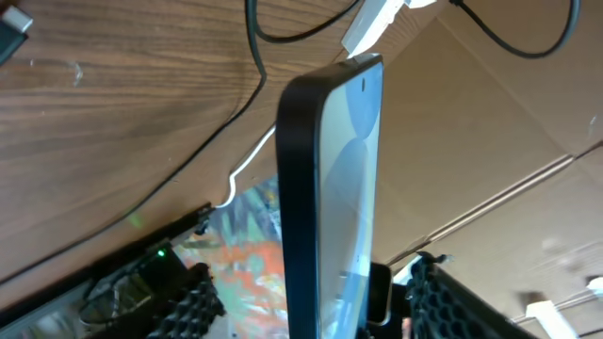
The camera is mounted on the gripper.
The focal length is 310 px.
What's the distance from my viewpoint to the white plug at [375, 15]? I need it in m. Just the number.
0.352
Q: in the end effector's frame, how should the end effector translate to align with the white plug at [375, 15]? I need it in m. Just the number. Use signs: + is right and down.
(+0.084, -0.078)
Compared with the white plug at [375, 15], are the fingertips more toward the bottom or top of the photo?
bottom
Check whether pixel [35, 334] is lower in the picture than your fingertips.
yes
